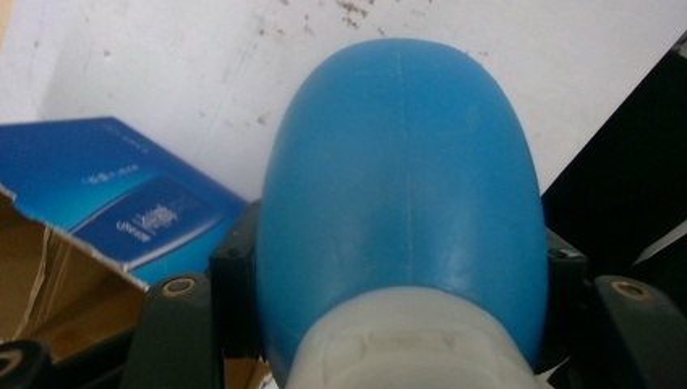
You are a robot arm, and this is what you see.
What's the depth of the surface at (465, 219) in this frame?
The camera's distance to the surface at (465, 219) comes out to 66 millimetres.

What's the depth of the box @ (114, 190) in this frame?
The camera's distance to the box @ (114, 190) comes out to 249 millimetres.

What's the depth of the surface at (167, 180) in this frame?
The camera's distance to the surface at (167, 180) comes out to 301 millimetres.

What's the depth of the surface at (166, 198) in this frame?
The camera's distance to the surface at (166, 198) comes out to 279 millimetres.

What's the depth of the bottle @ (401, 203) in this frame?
The camera's distance to the bottle @ (401, 203) comes out to 67 millimetres.

